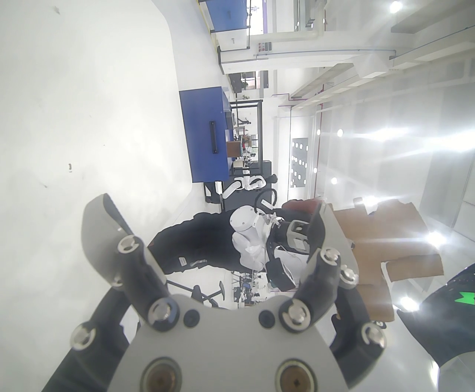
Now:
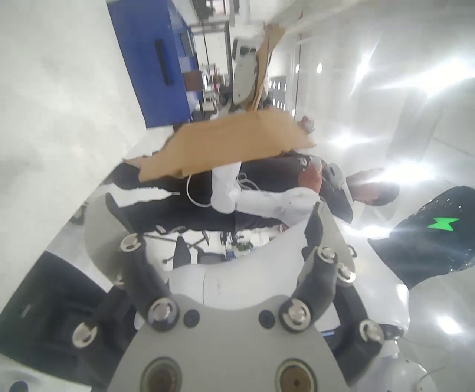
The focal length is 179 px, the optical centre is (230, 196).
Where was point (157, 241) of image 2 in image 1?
[177, 288]
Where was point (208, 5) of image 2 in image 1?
[242, 81]
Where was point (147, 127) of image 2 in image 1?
[193, 182]
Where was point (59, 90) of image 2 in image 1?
[148, 161]
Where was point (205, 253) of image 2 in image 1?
[220, 308]
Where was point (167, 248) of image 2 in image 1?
hidden
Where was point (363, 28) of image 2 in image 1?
[381, 98]
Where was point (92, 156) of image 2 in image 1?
[159, 209]
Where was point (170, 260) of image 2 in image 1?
hidden
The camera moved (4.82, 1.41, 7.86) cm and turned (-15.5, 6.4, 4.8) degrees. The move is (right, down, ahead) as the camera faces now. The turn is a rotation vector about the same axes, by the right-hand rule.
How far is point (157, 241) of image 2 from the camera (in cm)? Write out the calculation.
Match in image 1: (177, 288)
Lens distortion: small
Without the rotation = (177, 288) rotated by (15.5, -6.4, -4.8) degrees = (166, 240)
Disparity in x = 166 − 157 = 9 px, too small to triangulate
Depth ≈ 212.5 cm
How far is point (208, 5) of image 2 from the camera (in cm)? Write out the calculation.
Match in image 1: (242, 81)
Lens distortion: too large to triangulate
Depth ≈ 556.6 cm
